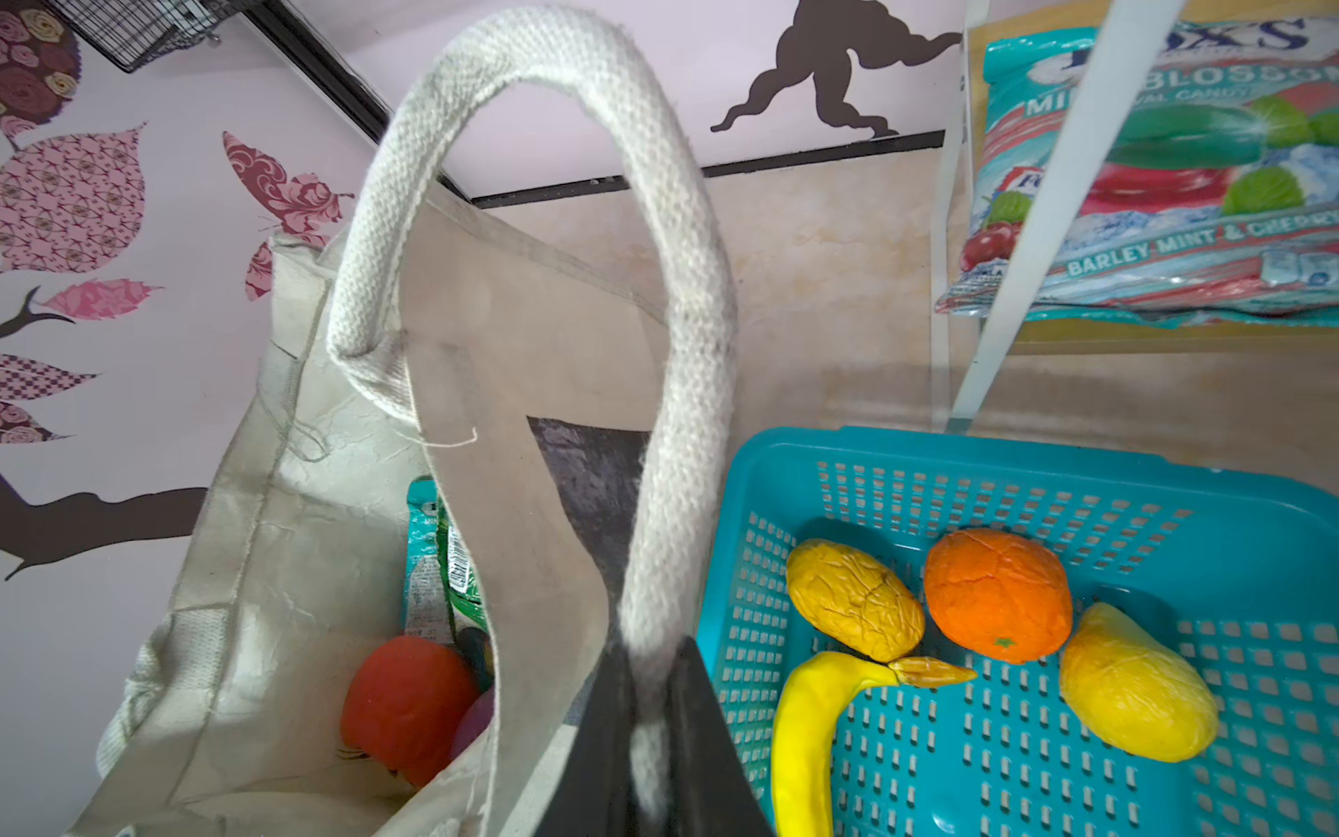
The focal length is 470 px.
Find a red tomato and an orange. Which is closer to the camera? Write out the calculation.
Red tomato: at (411, 695), depth ~ 28.3 cm
Orange: at (997, 585), depth ~ 25.0 cm
Depths: 25.0 < 28.3
Closer: orange
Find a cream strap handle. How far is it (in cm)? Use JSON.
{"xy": [560, 47], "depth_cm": 8.4}
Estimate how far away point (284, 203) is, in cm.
58.9
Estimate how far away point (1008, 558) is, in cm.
25.4
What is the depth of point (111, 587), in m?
0.488
